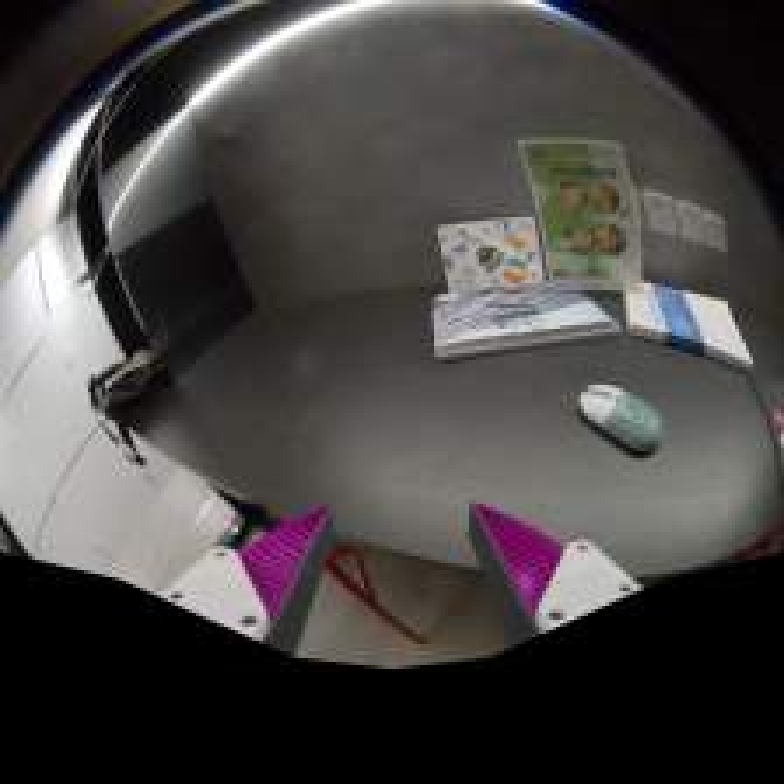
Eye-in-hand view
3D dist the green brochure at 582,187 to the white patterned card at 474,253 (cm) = 27.9
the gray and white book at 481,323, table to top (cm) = 2.4
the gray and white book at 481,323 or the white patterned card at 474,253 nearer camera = gray and white book
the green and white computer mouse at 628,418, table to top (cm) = 2.8
